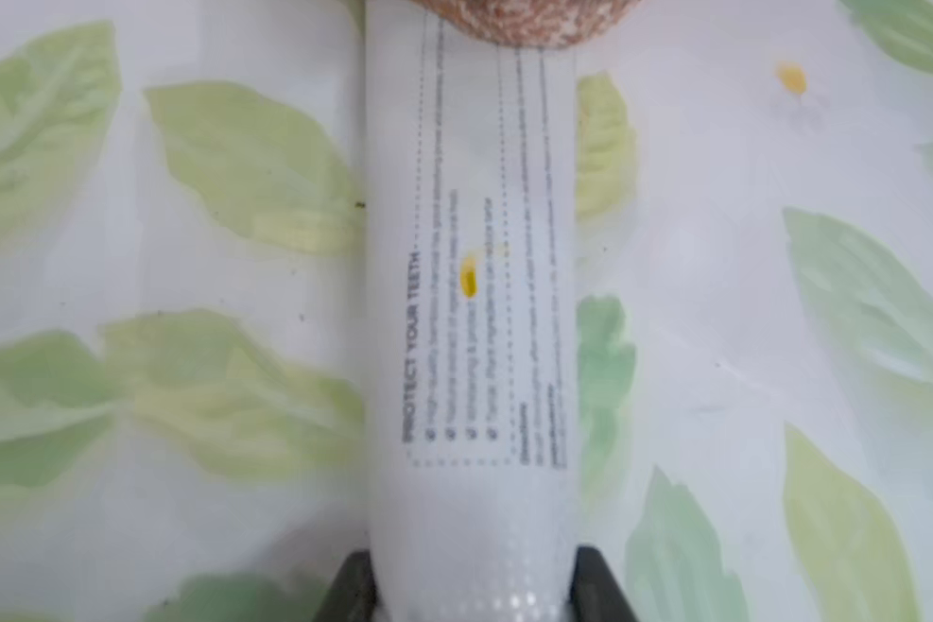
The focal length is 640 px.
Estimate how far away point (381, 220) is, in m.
0.112
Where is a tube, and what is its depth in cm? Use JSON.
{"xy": [470, 105], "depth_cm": 12.3}
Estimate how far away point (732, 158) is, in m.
0.139
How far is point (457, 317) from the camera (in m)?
0.105
